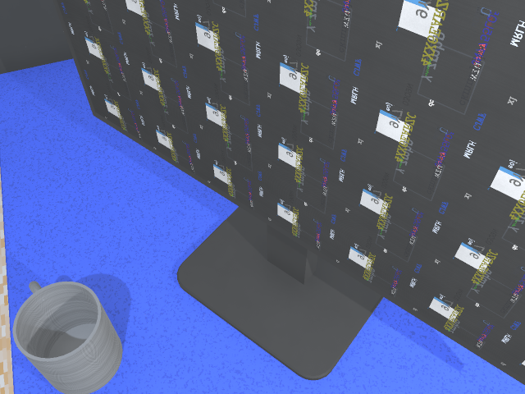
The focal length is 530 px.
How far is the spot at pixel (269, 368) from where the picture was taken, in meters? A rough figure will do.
0.58
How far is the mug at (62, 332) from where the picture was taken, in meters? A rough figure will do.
0.61
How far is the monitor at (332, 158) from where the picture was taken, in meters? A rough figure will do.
0.43
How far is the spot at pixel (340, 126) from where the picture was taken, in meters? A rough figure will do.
0.40
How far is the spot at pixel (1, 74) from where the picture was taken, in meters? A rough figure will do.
0.90
